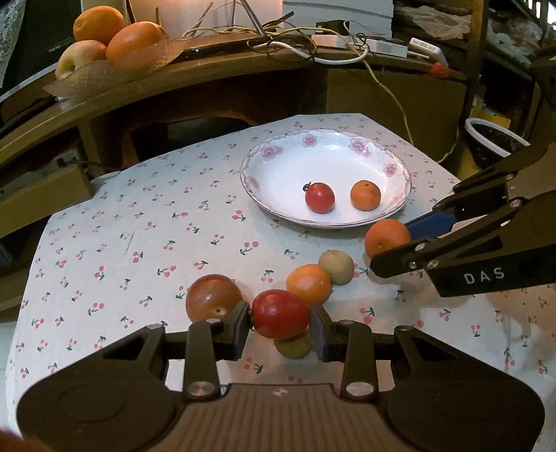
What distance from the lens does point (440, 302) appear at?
190 mm

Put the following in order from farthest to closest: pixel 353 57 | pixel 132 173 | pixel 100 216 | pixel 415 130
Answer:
pixel 415 130 → pixel 353 57 → pixel 132 173 → pixel 100 216

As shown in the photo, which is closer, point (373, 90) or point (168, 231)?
point (168, 231)

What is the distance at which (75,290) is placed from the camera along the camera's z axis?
20.7cm

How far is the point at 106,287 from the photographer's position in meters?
0.212

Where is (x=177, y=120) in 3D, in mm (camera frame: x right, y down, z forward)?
(-172, -183, 415)

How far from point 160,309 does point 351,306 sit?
6.06 inches

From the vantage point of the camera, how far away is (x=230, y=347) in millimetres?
98

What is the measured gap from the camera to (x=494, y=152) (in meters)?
0.443

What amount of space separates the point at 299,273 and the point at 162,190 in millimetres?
221

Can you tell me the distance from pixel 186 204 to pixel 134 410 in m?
0.268

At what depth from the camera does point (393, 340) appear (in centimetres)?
8.8

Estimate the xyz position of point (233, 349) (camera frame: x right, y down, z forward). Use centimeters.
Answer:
(-1.8, 4.9, 9.9)

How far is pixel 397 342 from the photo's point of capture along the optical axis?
0.274 feet

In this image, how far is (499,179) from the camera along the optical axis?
0.125 meters

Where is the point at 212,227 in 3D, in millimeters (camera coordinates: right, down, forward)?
(-65, 1, 265)

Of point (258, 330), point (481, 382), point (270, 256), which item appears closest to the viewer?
point (481, 382)

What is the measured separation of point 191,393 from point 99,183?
39.7 cm

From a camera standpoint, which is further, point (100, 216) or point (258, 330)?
point (100, 216)

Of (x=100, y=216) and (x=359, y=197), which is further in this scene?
(x=100, y=216)

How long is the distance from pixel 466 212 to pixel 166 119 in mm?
442

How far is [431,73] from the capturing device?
0.469 m

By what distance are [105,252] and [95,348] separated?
0.110 m
